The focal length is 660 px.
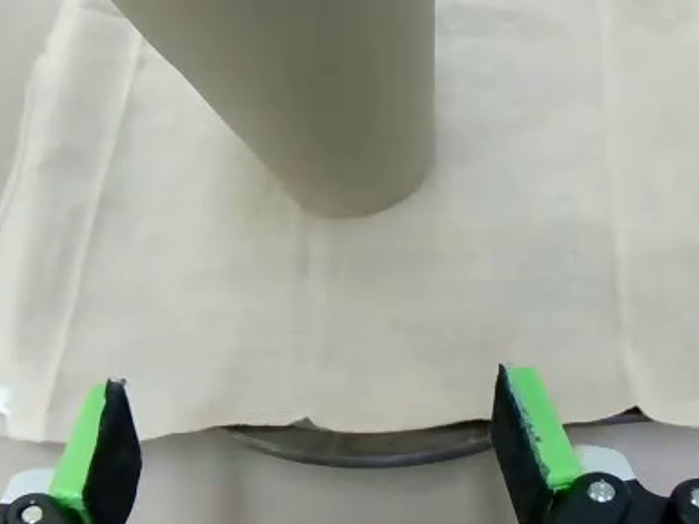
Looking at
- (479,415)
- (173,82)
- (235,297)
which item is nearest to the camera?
(479,415)

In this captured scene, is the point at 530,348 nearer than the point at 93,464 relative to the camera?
No

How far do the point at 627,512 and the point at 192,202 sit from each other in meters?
0.214

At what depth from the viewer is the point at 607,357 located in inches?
9.04

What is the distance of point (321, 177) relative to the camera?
0.208 meters

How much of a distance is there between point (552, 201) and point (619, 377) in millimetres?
75

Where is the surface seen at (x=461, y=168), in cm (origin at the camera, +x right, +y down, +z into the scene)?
(4.5, -3.8, 26.3)

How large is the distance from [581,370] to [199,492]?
0.478 feet

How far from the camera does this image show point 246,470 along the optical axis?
9.12 inches

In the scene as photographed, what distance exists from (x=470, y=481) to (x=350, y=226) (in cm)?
10.6

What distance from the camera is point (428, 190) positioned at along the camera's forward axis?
26.0cm

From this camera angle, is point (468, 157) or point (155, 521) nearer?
point (155, 521)

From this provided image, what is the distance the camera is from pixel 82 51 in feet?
0.948

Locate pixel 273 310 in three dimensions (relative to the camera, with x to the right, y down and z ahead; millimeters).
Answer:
(-28, 18, 247)

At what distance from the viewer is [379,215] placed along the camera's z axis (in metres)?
0.257

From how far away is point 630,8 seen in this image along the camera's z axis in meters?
0.277

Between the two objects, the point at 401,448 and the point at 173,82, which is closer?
the point at 401,448

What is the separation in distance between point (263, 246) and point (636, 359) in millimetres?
149

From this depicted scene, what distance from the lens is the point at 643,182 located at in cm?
25.3

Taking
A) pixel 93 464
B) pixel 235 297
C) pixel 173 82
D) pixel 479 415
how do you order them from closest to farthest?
1. pixel 93 464
2. pixel 479 415
3. pixel 235 297
4. pixel 173 82

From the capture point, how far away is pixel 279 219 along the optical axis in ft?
0.857

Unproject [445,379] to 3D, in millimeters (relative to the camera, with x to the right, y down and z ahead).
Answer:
(34, 42, 233)

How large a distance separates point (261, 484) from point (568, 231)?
0.494 feet
